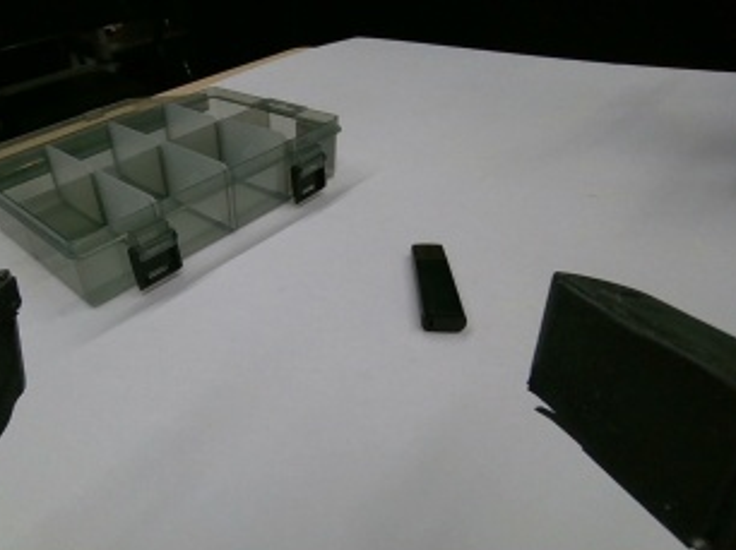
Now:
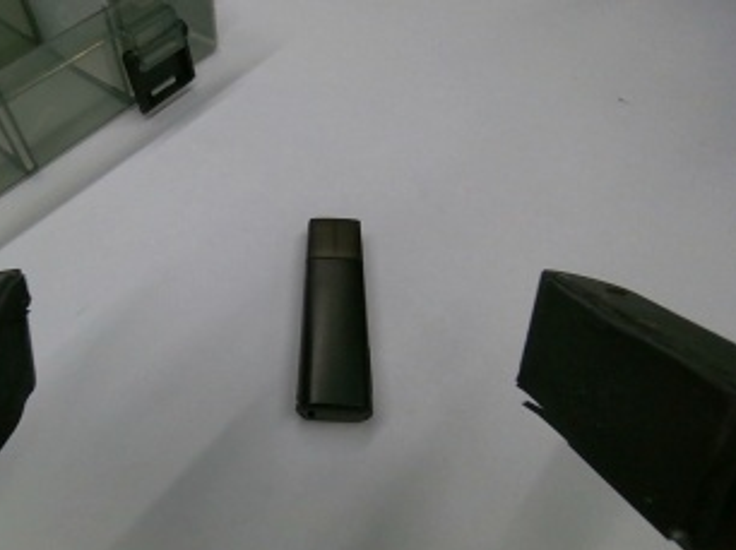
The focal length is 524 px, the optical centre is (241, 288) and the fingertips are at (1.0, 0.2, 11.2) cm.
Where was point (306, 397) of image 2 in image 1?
[427, 313]
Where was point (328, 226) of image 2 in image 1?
[424, 247]
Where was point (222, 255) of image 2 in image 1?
[360, 267]
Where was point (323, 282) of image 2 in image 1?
[427, 269]
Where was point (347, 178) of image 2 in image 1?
[429, 232]
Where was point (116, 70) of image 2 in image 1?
[282, 179]
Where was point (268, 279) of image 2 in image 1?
[390, 276]
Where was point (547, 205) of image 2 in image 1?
[554, 243]
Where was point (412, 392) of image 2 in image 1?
[489, 319]
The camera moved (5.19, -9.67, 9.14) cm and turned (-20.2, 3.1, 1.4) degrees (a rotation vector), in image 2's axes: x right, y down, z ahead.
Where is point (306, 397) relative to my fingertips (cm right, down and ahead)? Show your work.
Same point in image 1: (427, 313)
Lens distortion: small
With the camera's turn undone = (427, 313) rotated by (20.2, -3.1, -1.4) degrees = (402, 120)
Disparity in y = 120 - 397 = -277 px
Pixels from centre = 120 - 288 = -168 px
Depth = (focal length * move down - pixels from centre * move ahead) / disparity = (524 * (-9.67) - (-168) * 9.14) / (-277) = (-5067.08 - (-1535.52)) / (-277) = -3531.56 / (-277) = 12.7 cm
Right of the camera = (x - centre x) * depth / focal length = (306 - 241) * 12.7 / 524 = 1.6 cm
Down from the camera = (y - centre y) * depth / focal length = (397 - 288) * 12.7 / 524 = 2.6 cm
Offset = (right, down, depth) - fingertips = (1.6, 2.6, 12.7) - (1.0, 0.2, 11.2) = (0.6, 2.4, 1.5) cm
If I closed now, would that point be between the fingertips? no
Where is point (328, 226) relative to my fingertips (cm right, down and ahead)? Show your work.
Same point in image 1: (424, 247)
Lens distortion: small
With the camera's turn undone = (424, 247) rotated by (20.2, -3.1, -1.4) degrees = (405, 45)
Disparity in y = 45 - 226 = -181 px
Pixels from centre = 45 - 288 = -243 px
Depth = (focal length * move down - pixels from centre * move ahead) / disparity = (524 * (-9.67) - (-243) * 9.14) / (-181) = (-5067.08 - (-2221.02)) / (-181) = -2846.06 / (-181) = 15.7 cm
Right of the camera = (x - centre x) * depth / focal length = (328 - 241) * 15.7 / 524 = 2.6 cm
Down from the camera = (y - centre y) * depth / focal length = (226 - 288) * 15.7 / 524 = -1.9 cm
Offset = (right, down, depth) - fingertips = (2.6, -1.9, 15.7) - (1.0, 0.2, 11.2) = (1.6, -2.1, 4.5) cm
If I closed now, would that point be between the fingertips? no
